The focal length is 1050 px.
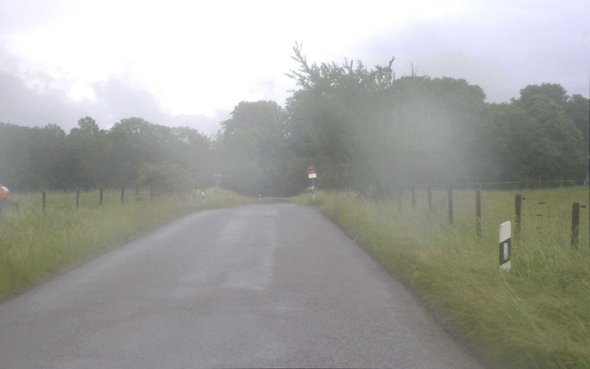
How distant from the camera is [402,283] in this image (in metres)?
15.0

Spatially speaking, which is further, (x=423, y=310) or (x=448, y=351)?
(x=423, y=310)

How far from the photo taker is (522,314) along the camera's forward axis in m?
8.77

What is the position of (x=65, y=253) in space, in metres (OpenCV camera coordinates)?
(-3.90, 1.24, 18.04)

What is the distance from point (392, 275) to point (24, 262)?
17.8 ft

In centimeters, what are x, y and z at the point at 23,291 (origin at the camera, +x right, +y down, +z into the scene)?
(-358, 146, 1396)

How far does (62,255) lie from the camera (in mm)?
18049

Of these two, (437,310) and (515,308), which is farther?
(437,310)

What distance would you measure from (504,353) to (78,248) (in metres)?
12.0

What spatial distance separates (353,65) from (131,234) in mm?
33579

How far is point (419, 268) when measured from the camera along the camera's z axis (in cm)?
1670

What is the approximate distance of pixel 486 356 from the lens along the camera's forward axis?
9.42 metres

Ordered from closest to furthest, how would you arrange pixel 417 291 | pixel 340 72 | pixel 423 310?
pixel 423 310
pixel 417 291
pixel 340 72

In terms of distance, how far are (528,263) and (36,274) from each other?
687cm

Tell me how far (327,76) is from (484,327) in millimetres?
47386

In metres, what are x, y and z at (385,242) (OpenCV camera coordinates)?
(1.86, 1.23, 21.13)

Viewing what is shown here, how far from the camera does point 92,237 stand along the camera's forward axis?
21.6 metres

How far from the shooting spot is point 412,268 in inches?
663

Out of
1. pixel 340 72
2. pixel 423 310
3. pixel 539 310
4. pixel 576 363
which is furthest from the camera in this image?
pixel 340 72

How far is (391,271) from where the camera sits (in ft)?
53.9

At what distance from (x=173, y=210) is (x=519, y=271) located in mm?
25153

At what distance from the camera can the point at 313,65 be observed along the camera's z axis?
5606cm

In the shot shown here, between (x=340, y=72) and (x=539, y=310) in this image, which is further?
(x=340, y=72)
